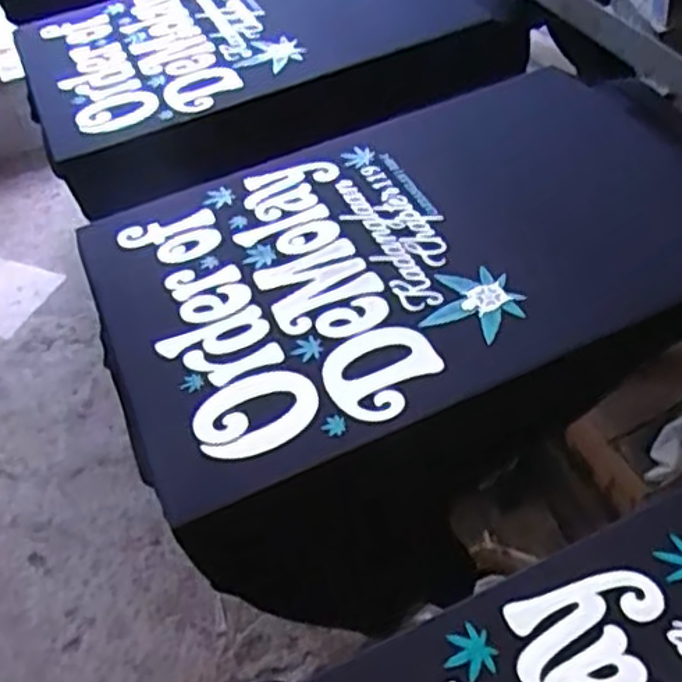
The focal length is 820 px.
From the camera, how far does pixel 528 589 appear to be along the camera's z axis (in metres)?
0.571

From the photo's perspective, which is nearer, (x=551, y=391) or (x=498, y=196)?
(x=551, y=391)

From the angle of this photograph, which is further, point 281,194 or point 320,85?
point 320,85

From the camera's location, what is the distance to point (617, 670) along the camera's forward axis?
1.736 feet

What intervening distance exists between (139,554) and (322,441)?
1.059 meters

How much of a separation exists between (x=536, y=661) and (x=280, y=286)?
414 millimetres

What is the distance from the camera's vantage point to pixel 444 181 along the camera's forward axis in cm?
100.7

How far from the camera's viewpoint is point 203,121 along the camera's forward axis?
106.2cm

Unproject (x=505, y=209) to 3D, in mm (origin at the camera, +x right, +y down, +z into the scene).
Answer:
(205, -164, 1009)

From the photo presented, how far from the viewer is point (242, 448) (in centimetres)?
67.8

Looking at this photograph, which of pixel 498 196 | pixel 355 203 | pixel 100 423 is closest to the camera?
pixel 355 203

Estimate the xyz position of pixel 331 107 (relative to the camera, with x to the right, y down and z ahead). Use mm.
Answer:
(-12, -324, 1126)

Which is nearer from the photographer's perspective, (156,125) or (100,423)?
(156,125)

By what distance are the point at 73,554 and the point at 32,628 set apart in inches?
5.69

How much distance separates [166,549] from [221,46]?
946 millimetres

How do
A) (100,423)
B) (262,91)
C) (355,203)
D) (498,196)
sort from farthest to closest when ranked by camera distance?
(100,423)
(262,91)
(498,196)
(355,203)

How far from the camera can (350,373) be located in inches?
28.09

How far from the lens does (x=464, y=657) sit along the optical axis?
0.548 m

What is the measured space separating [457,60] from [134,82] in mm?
462

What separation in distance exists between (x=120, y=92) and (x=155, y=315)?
0.442 meters

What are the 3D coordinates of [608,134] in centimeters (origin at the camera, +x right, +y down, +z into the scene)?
(32.6, -25.2, 98.1)

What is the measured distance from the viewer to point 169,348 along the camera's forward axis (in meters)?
0.759

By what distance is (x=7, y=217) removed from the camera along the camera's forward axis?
93.32 inches
